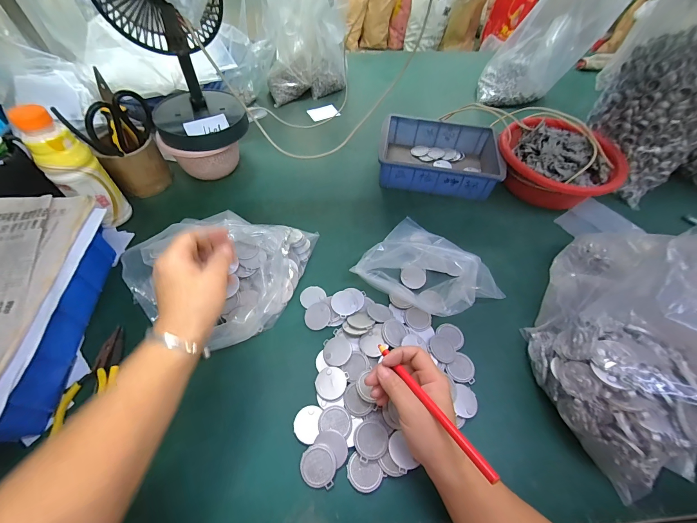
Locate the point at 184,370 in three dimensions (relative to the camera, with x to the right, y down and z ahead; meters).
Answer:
(-0.146, 0.097, 0.263)

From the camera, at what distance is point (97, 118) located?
0.544 meters

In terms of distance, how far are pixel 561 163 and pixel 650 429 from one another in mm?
437

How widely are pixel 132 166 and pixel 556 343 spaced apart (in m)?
0.718

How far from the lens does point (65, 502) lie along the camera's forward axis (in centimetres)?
20.0

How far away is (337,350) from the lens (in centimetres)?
41.3

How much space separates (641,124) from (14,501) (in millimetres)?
916

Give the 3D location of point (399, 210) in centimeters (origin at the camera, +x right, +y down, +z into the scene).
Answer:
(10.3, -10.2, 59.6)

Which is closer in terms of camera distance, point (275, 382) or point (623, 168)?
point (275, 382)

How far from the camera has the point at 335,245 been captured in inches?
20.83

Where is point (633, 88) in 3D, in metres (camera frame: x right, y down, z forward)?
(0.516, -0.314, 0.538)

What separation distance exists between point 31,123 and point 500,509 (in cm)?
70.7

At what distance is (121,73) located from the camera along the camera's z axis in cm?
58.4

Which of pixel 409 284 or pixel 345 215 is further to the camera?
pixel 345 215

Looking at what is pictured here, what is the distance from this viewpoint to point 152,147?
0.549m

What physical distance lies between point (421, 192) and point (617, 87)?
41.2 centimetres

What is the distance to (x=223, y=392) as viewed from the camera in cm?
39.6

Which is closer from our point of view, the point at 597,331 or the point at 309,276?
the point at 597,331

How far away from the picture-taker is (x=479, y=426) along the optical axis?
1.223 ft

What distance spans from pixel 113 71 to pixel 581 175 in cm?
90.7

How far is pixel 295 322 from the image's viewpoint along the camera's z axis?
0.447 m

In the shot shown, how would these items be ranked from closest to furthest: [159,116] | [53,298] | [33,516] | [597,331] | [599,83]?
1. [33,516]
2. [597,331]
3. [53,298]
4. [159,116]
5. [599,83]

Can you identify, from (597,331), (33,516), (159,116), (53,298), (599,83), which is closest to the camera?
(33,516)
